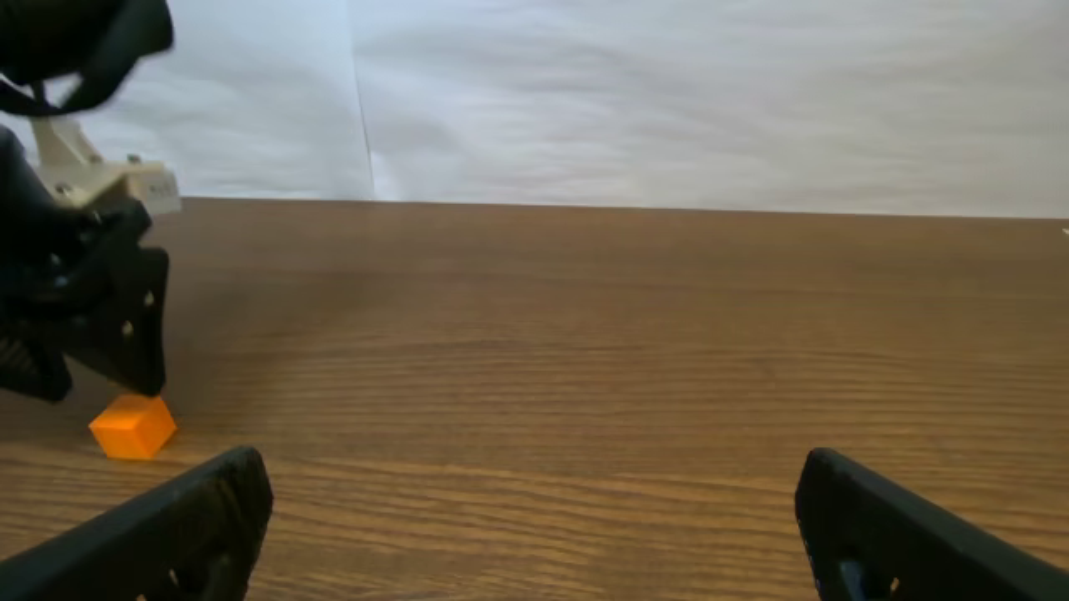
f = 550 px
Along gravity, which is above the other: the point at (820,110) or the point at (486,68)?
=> The point at (486,68)
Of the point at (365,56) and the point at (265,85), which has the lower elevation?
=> The point at (265,85)
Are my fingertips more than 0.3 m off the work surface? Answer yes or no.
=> No
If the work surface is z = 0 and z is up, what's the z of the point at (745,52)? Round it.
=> 0.16 m
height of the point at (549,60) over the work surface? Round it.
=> 0.15 m
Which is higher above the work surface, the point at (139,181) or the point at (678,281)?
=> The point at (139,181)
